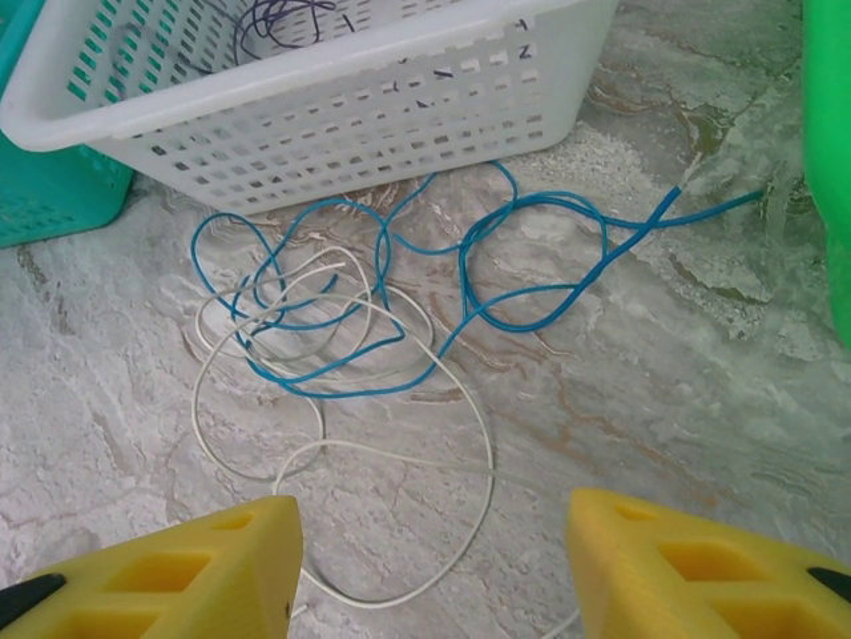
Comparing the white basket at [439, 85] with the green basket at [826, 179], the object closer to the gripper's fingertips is the green basket.
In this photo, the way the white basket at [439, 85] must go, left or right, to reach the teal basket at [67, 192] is left.
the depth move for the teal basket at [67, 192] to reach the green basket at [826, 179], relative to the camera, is closer
